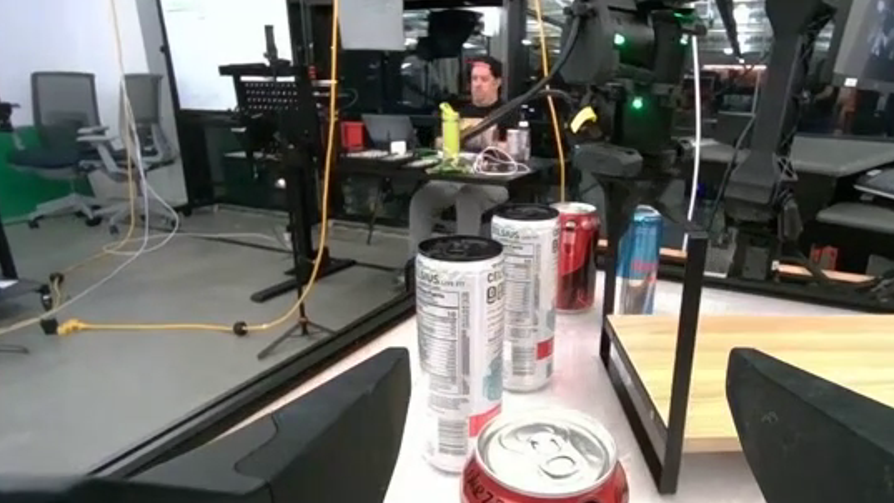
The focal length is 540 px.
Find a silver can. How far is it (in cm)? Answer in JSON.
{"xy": [523, 222], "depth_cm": 43.0}
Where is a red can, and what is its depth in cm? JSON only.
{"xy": [546, 488], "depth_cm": 20.7}
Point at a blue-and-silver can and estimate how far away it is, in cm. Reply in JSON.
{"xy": [641, 239], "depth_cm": 56.5}
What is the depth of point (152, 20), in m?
4.313
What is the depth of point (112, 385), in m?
2.100
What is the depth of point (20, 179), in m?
4.259
